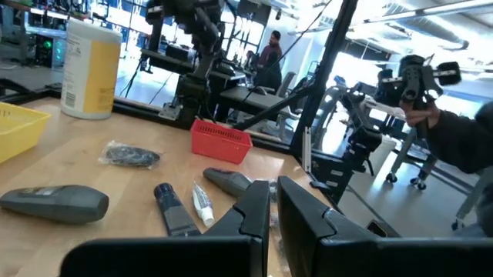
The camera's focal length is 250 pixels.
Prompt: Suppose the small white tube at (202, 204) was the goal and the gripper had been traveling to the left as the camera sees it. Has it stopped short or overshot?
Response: stopped short

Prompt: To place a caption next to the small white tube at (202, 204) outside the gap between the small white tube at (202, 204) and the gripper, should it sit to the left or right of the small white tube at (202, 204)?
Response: left

